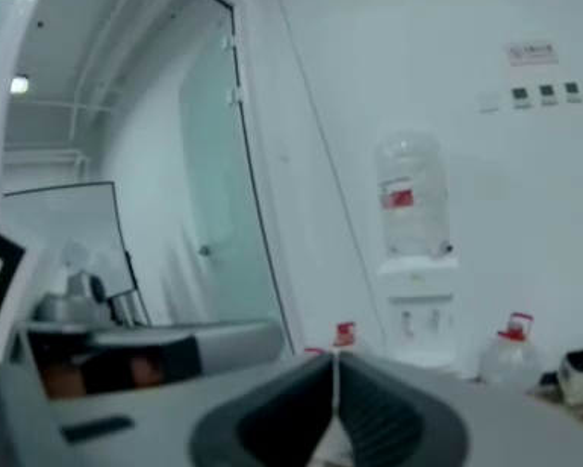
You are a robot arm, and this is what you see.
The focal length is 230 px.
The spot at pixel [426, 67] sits 77.0 centimetres from the camera.
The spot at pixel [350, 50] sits 94.1 centimetres from the camera.
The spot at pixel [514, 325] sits 63.1 centimetres from the camera.
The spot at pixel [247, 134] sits 101.2 centimetres from the camera.
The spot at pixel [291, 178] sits 118.0 centimetres from the camera.
